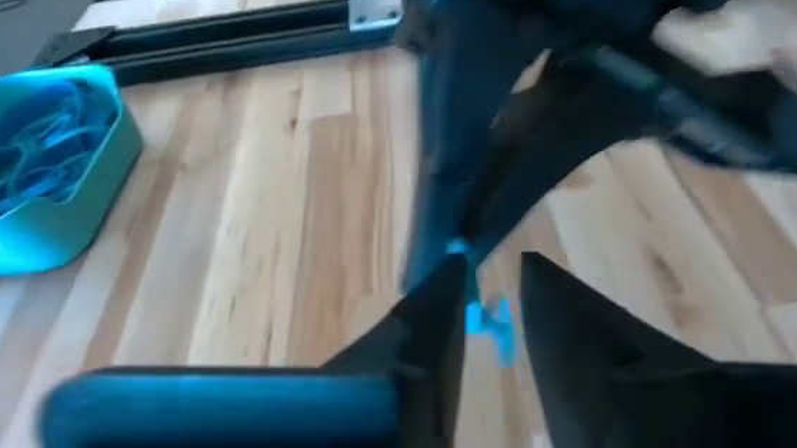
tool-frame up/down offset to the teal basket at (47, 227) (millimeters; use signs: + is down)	58
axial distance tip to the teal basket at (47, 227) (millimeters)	157
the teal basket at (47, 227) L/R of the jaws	left
